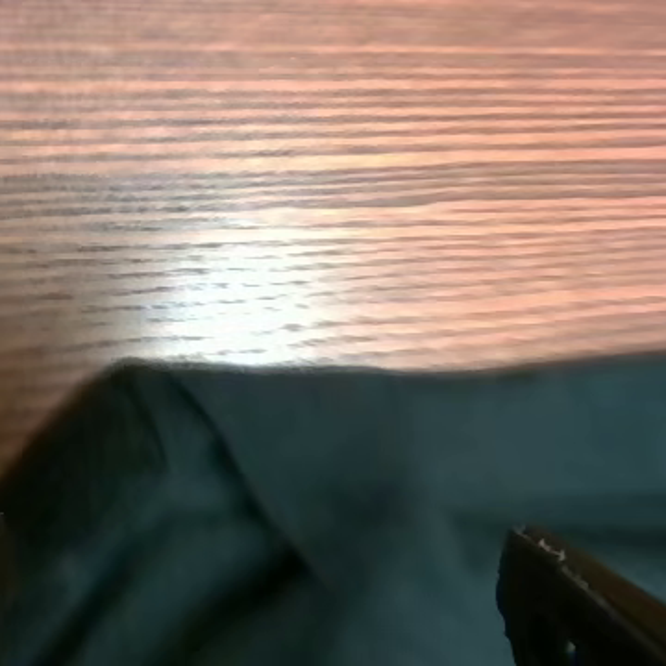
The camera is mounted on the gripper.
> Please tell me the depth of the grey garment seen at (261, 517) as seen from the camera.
13.6 cm from the camera.
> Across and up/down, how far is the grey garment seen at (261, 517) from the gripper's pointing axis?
It's 0.1 cm to the right and 2.5 cm down.
